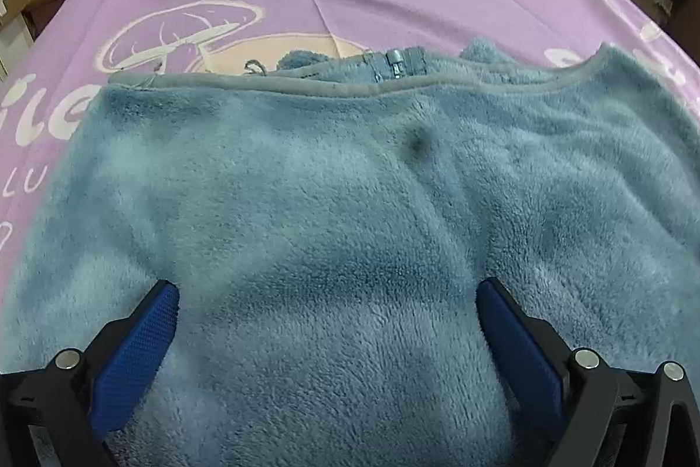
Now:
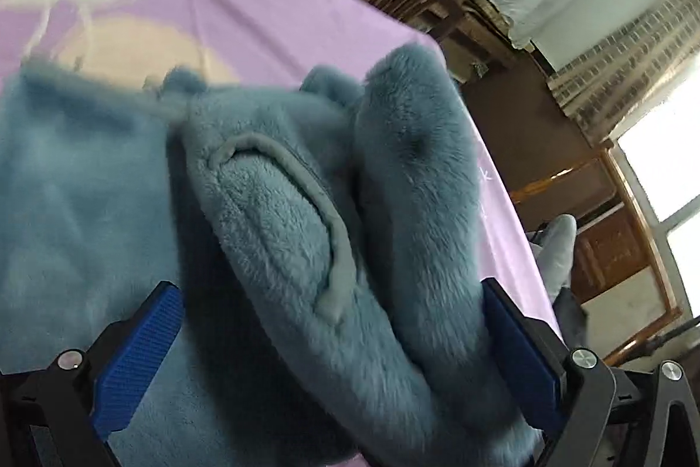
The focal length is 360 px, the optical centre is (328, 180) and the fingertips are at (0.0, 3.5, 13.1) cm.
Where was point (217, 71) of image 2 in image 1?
[352, 50]
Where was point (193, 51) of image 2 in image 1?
[325, 44]
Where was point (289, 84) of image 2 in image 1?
[450, 49]
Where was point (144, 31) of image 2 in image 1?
[269, 44]
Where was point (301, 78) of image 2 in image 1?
[465, 40]
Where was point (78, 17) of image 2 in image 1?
[197, 53]
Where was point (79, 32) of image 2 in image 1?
[199, 64]
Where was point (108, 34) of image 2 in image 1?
[230, 57]
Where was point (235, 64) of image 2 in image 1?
[375, 43]
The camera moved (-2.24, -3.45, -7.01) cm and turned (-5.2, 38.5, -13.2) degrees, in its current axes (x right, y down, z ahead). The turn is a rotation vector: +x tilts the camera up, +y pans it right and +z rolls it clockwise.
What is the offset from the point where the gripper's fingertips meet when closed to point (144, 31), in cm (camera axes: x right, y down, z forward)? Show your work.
In image 1: (269, 44)
Lens distortion: too large to triangulate
Depth by eye ≈ 25.0 cm
Right of the camera ≈ -15.2 cm
Down from the camera ≈ -12.2 cm
From the fingertips = (right, down, depth) − fingertips = (-15.2, -12.2, 25.0) − (0.0, 3.5, 13.1) = (-15.2, -15.7, 11.9) cm
Between the fingers? no
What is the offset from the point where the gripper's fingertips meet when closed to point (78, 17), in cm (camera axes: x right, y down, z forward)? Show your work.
In image 1: (197, 53)
Lens distortion: too large to triangulate
Depth by eye ≈ 21.1 cm
Right of the camera ≈ -19.7 cm
Down from the camera ≈ -12.9 cm
From the fingertips = (right, down, depth) − fingertips = (-19.7, -12.9, 21.1) − (0.0, 3.5, 13.1) = (-19.7, -16.4, 8.0) cm
Between the fingers? no
